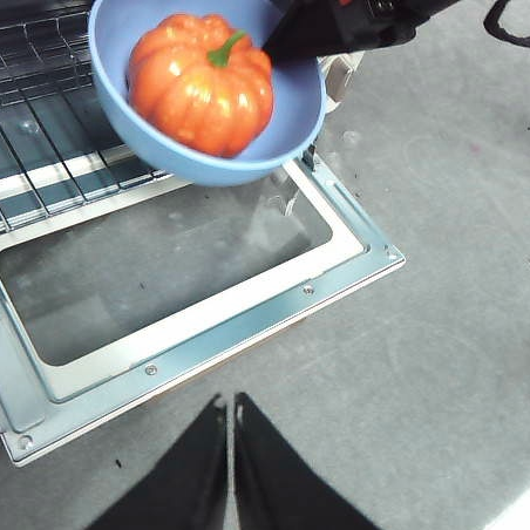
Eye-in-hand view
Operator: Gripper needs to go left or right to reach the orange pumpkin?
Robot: left
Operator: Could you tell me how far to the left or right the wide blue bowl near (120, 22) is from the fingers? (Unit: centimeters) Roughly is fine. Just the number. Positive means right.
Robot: -6
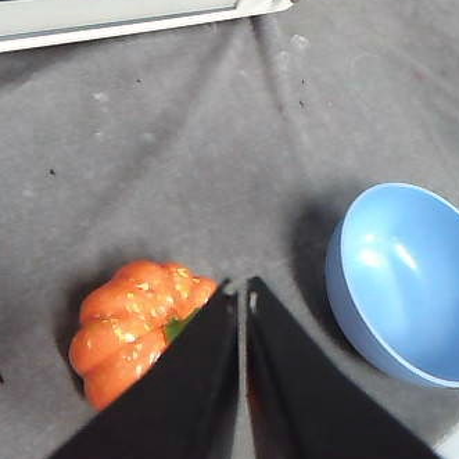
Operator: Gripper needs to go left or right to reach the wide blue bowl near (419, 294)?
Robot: right
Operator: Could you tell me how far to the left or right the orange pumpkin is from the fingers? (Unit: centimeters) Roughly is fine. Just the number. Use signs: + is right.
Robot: -6
